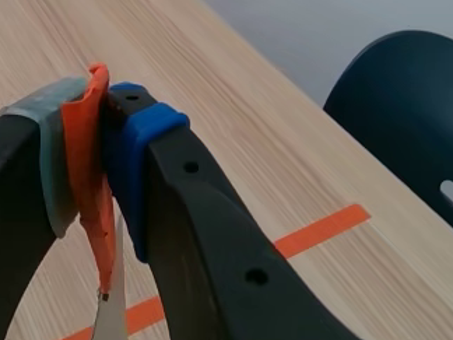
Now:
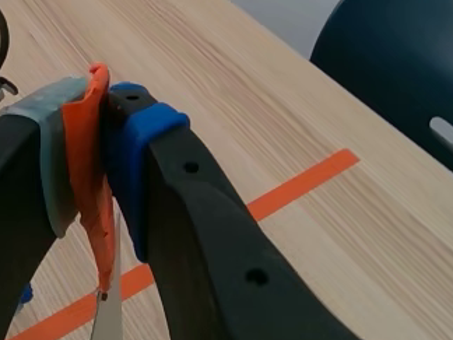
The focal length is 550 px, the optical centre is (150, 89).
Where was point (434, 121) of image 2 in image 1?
[445, 184]
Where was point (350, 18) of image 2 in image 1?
[367, 73]
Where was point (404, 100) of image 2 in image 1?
[416, 160]
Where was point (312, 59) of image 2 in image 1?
[326, 109]
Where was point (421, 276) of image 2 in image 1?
out of view
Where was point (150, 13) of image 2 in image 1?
[167, 47]
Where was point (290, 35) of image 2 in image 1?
[300, 84]
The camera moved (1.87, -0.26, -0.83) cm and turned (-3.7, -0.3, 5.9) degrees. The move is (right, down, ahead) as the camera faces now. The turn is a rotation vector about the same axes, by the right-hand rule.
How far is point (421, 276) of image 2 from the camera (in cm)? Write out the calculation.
Same point in image 1: out of view, so can't triangulate
Depth ≈ 44.0 cm
